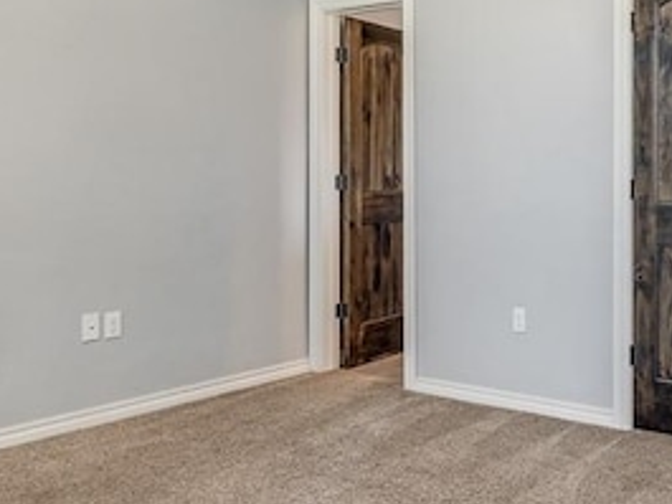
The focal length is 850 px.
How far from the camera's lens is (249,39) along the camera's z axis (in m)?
4.53

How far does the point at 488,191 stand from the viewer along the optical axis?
13.1ft

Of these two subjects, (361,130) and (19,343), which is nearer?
(19,343)

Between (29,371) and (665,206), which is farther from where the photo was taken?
(29,371)

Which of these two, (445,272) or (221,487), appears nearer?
(221,487)

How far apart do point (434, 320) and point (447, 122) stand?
0.98 meters

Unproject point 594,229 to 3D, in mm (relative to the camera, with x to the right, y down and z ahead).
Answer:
(1132, -96, 3587)

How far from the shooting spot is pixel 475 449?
340 centimetres

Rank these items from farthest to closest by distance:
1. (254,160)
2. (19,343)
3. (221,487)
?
(254,160)
(19,343)
(221,487)

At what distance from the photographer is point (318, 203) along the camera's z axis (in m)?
4.84

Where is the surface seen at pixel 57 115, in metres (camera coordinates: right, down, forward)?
(-1.15, -0.60, 3.91)

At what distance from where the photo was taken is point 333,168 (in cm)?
481

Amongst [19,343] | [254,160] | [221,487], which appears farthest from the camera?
[254,160]

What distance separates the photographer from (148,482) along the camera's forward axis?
3.32 meters

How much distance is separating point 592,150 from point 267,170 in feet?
6.00

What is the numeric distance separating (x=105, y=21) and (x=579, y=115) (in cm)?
215

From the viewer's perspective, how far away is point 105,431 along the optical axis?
3993mm

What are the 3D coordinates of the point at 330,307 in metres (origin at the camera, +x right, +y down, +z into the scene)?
(0.00, 0.30, 4.87)

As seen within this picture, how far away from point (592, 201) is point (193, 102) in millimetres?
2012

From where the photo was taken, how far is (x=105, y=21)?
158 inches

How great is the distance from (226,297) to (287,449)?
3.90 feet

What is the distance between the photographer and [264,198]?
4674mm

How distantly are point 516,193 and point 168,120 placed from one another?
169cm
